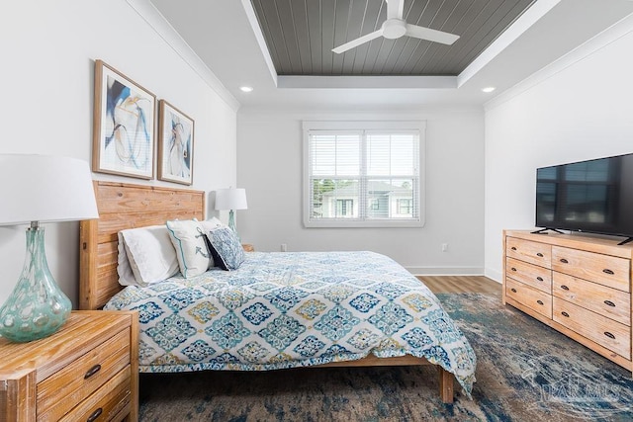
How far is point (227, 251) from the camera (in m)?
2.32
